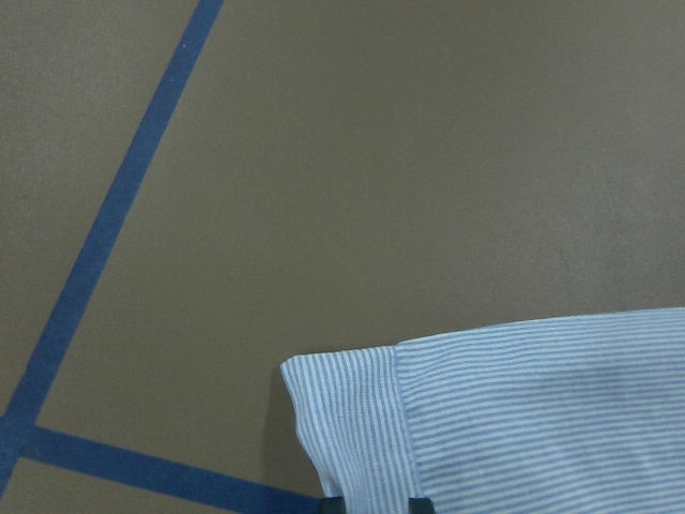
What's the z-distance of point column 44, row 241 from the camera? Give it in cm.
17.9 cm
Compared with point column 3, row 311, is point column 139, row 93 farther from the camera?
Yep
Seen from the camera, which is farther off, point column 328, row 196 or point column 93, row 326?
Point column 328, row 196
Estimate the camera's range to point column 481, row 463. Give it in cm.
16.8 cm
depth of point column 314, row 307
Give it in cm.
18.9 cm
